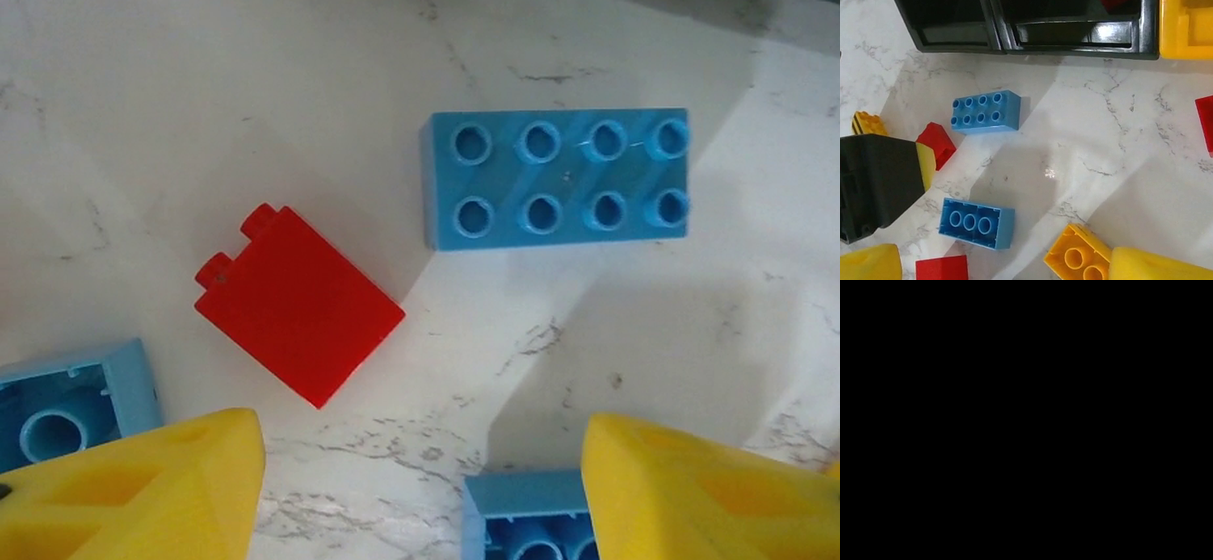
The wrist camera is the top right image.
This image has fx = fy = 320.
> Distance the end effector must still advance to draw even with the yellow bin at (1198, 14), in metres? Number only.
0.11
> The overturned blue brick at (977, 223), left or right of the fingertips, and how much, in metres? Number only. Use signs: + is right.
-0.02
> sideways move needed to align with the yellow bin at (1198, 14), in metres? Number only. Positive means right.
0.10
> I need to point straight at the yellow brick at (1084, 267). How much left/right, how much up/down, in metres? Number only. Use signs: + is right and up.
(0.05, -0.09)
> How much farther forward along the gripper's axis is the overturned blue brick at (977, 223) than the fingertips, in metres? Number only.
0.14
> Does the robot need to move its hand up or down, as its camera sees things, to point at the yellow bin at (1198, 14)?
up
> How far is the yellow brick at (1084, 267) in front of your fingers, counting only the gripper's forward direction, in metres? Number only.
0.08
